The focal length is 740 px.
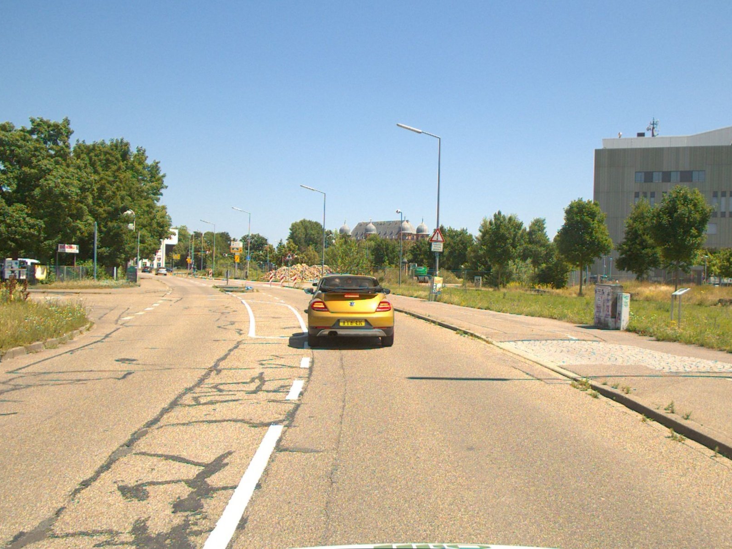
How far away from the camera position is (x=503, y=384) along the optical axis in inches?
407

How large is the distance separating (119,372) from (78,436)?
4.55 meters

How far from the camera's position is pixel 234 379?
428 inches

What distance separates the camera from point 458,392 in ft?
31.6

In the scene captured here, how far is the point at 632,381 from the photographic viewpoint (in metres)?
10.1

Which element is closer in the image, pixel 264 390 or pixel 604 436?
pixel 604 436

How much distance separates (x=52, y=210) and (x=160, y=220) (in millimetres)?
33507

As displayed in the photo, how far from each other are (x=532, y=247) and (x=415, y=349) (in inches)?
2473

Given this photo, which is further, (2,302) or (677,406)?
(2,302)

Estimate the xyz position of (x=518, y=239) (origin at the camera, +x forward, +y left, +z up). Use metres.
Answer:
(66.82, -13.91, 2.99)

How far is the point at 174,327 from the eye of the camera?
2065 cm

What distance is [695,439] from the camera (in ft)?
22.6

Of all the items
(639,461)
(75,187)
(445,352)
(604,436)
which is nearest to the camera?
(639,461)

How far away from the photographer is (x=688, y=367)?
38.3 ft

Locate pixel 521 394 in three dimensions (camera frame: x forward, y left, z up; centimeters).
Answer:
(944, -200, -147)

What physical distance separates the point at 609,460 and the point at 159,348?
11.1m

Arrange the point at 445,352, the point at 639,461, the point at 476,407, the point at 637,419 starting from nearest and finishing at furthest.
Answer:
the point at 639,461 < the point at 637,419 < the point at 476,407 < the point at 445,352

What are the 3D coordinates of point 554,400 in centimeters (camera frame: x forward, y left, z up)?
(911, -234, -150)

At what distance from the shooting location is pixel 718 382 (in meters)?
9.79

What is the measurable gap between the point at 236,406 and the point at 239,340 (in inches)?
329

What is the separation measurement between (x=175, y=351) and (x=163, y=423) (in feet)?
24.1

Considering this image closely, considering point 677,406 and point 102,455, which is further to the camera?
point 677,406

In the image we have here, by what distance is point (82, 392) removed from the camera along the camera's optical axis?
32.5 ft
